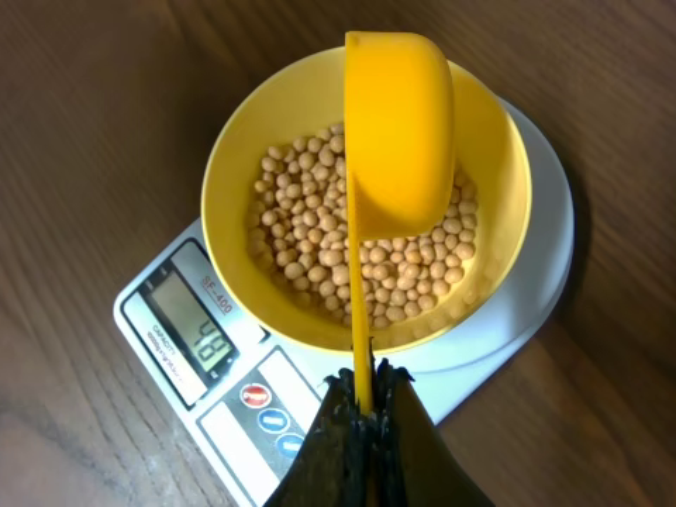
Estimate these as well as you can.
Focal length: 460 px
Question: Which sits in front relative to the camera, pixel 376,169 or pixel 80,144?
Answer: Pixel 376,169

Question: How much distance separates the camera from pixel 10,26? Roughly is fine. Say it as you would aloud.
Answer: Three hundred twenty-three millimetres

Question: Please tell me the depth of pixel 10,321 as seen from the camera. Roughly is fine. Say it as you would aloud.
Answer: Two hundred sixty-eight millimetres

